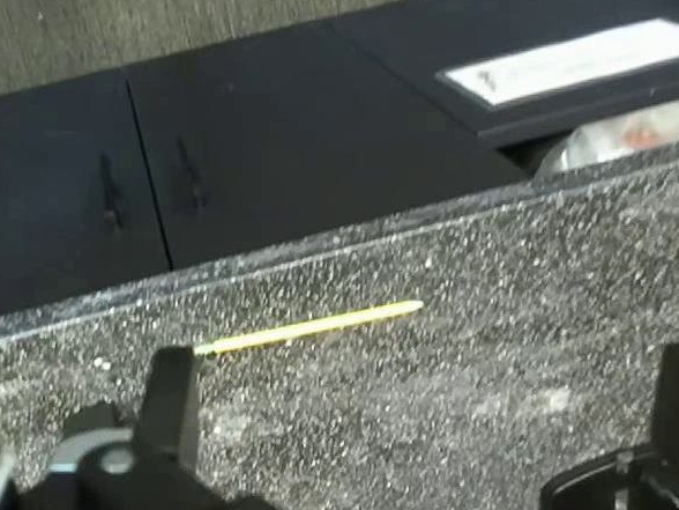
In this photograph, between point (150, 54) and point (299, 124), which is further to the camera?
point (150, 54)

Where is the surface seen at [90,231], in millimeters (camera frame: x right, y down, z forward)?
(-225, -21, 752)

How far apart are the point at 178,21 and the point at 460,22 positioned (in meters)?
0.457

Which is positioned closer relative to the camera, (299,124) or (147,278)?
(147,278)

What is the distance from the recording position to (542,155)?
88.3cm

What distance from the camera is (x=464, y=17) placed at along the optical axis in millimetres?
1260

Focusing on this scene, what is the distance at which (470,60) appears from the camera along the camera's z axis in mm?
1068

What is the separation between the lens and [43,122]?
1.107 metres

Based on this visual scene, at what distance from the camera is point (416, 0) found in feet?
4.599

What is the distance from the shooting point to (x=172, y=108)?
1.100 m

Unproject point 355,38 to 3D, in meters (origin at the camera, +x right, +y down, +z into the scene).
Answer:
(0.021, -0.316, 1.262)

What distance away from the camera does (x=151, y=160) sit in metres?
0.922

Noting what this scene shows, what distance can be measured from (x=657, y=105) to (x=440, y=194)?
11.89 inches

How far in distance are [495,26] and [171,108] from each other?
1.504 ft

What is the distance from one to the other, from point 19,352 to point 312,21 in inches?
36.98

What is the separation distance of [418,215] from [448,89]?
0.366 meters

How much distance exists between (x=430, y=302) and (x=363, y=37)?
2.240 feet

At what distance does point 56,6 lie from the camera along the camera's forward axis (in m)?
1.313

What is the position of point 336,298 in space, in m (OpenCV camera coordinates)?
(-0.003, 0.034, 0.647)

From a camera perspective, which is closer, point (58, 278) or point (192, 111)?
point (58, 278)

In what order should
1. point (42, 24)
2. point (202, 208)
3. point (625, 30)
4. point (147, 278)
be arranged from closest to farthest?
1. point (147, 278)
2. point (202, 208)
3. point (625, 30)
4. point (42, 24)

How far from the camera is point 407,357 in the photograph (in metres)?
0.688

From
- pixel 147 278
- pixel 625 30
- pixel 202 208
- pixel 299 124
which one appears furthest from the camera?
pixel 625 30
